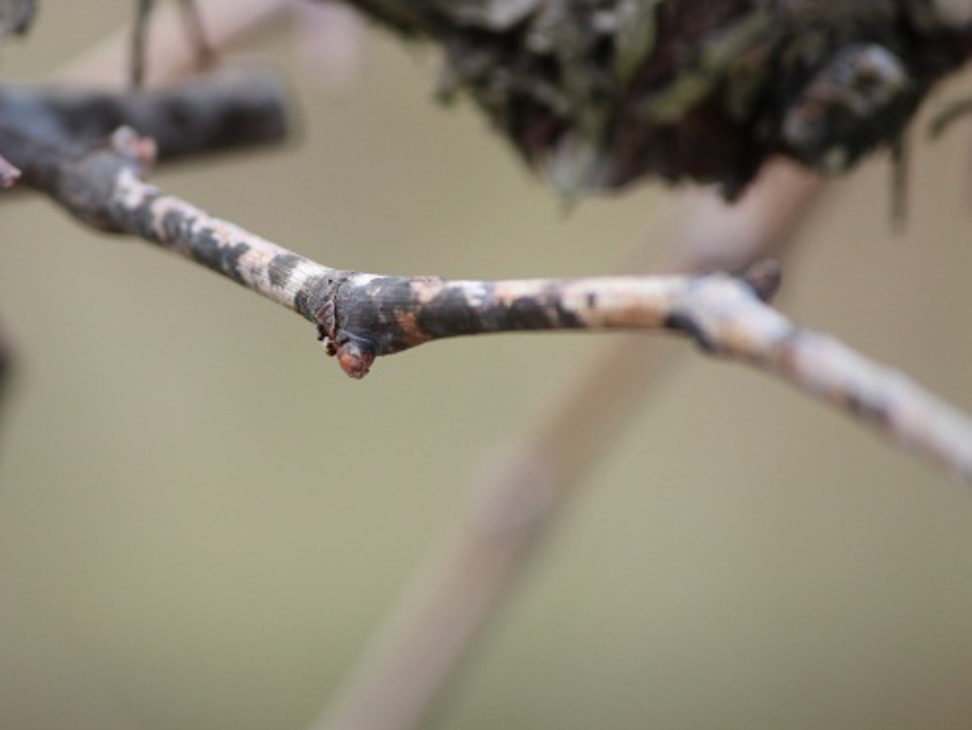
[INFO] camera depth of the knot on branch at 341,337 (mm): 330
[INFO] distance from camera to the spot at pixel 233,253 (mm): 347
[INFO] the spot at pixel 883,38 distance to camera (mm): 430
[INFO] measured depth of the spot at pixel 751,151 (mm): 447
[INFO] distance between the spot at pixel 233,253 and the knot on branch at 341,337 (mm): 26
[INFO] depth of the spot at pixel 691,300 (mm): 310
